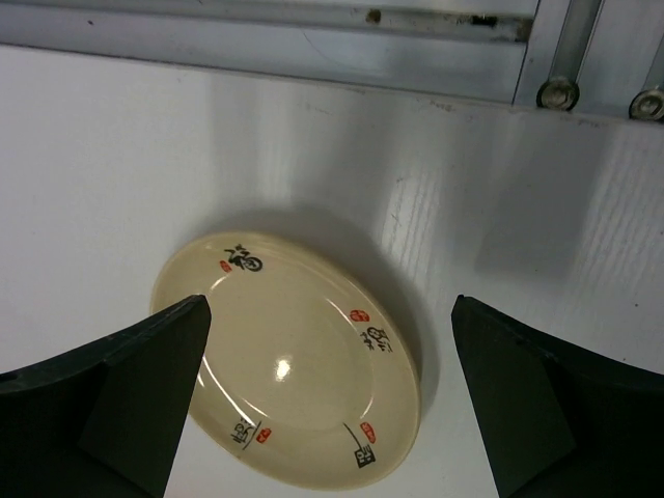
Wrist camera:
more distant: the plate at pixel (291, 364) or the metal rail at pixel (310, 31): The plate.
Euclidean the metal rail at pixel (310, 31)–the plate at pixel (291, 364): 15.7 cm.
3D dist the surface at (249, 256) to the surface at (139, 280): 8.8 cm.
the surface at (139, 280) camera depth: 24.0 cm.
